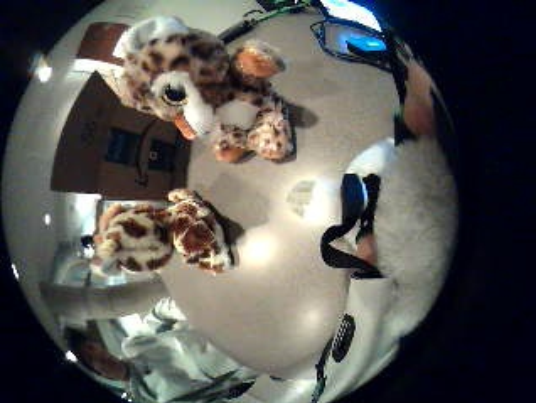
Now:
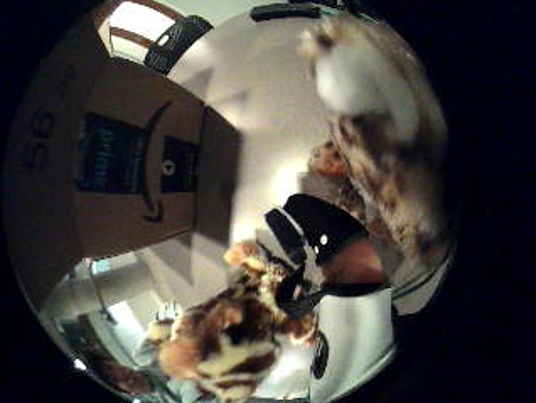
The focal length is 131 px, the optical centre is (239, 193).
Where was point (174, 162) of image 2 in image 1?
[157, 153]
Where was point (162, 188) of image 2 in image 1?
[149, 166]
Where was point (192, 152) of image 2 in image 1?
[171, 148]
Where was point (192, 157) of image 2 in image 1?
[171, 151]
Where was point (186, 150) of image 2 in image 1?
[166, 147]
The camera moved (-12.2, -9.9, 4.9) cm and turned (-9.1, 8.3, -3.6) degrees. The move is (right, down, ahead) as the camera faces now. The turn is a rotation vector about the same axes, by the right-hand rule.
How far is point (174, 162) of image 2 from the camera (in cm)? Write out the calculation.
In image 1: (157, 153)
Lens distortion: too large to triangulate
Depth ~ 15.8 cm
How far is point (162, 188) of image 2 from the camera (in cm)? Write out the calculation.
In image 1: (149, 166)
Lens distortion: too large to triangulate
Depth ~ 14.7 cm
